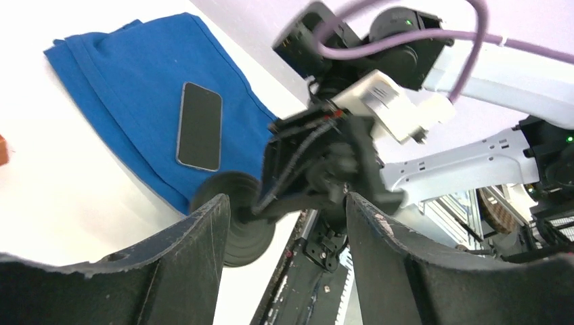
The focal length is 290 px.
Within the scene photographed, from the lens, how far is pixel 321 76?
31.9cm

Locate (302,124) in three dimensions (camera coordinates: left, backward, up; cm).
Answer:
(-1.1, -29.5, 3.9)

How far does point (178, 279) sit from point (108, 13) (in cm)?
59.7

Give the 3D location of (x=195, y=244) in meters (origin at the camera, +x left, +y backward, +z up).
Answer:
(0.031, -0.093, -0.026)

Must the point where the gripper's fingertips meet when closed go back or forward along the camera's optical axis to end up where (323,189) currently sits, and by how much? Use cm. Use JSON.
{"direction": "forward", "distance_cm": 8.2}

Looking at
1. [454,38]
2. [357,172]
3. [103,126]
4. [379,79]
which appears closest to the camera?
[357,172]

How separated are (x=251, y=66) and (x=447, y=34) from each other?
48.1 cm

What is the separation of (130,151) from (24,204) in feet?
0.406

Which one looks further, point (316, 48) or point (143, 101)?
point (143, 101)

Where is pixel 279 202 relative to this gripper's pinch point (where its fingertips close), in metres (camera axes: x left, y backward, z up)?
(0.009, -0.132, -0.019)

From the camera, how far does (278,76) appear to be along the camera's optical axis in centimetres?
76.2

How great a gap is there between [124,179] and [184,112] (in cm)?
13.5

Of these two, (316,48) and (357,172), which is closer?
(357,172)

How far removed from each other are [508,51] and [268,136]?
38.6cm

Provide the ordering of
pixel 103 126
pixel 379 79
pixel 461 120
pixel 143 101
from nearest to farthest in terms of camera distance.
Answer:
pixel 379 79
pixel 103 126
pixel 143 101
pixel 461 120

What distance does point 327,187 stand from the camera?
225 mm

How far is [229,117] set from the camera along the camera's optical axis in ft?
1.723

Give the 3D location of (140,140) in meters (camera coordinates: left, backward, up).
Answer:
(0.209, -0.403, 0.032)

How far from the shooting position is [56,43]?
16.52 inches

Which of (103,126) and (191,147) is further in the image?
(191,147)

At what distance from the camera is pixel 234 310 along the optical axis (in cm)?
39.1

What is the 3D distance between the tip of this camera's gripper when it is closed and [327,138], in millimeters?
100

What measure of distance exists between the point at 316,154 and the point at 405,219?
0.579 metres

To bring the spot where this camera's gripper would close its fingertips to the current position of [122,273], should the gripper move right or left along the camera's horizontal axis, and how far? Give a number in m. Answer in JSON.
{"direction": "left", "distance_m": 0.030}

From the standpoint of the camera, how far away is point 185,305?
0.281 feet

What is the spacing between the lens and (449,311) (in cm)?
5.7

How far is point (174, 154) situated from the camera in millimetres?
427
